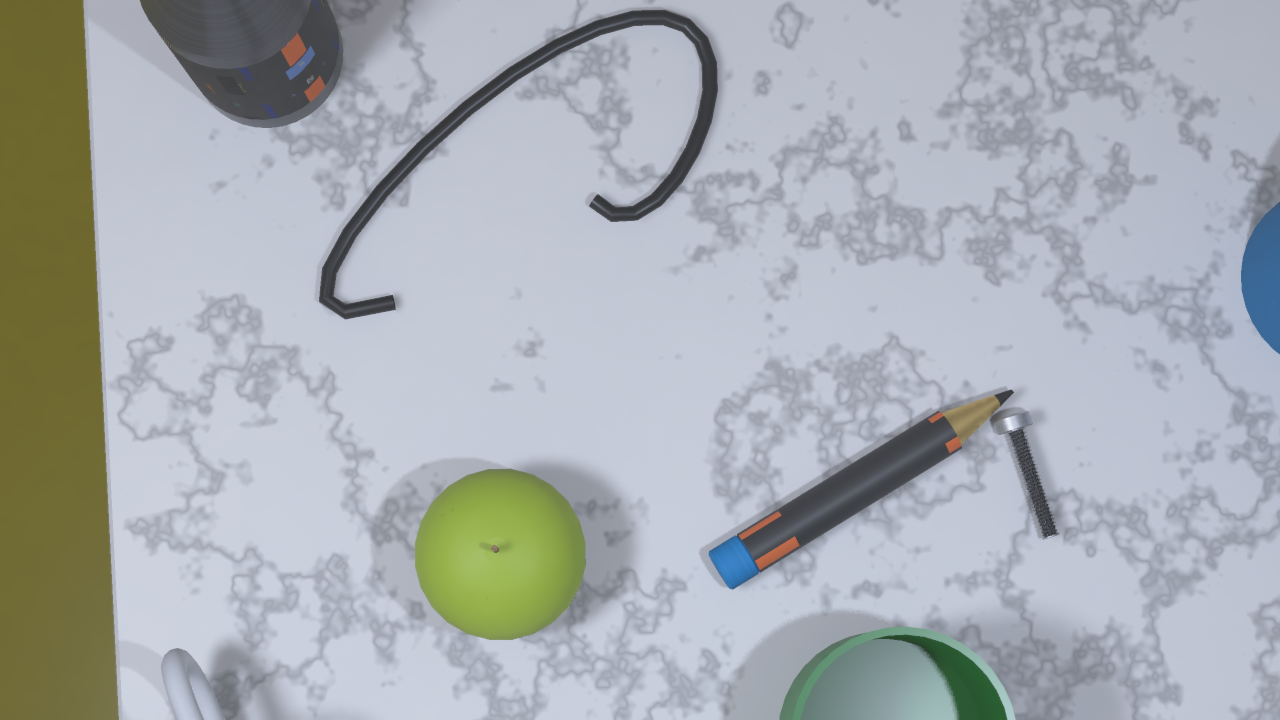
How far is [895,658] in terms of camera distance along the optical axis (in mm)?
972

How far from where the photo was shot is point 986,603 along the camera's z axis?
97.9 cm

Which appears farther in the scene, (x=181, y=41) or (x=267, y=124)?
(x=267, y=124)

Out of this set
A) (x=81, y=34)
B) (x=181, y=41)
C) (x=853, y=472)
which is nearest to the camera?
(x=181, y=41)

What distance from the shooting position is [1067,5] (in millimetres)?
1014

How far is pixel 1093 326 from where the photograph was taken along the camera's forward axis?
99.5cm

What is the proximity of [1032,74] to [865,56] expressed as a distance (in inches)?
2.81

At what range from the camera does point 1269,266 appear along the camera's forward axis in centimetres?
95.3

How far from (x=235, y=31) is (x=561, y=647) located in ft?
0.93

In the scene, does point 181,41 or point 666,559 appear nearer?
point 181,41

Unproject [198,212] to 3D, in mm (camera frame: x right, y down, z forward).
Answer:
(-186, -62, 1001)

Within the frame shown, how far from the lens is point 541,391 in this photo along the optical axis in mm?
991

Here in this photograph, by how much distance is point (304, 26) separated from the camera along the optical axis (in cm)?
91.6

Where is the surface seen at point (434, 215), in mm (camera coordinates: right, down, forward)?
(-87, -61, 1001)

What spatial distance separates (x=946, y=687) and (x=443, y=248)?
27.7 cm

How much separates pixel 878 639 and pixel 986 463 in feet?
0.28

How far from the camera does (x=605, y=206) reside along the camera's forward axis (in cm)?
99.5
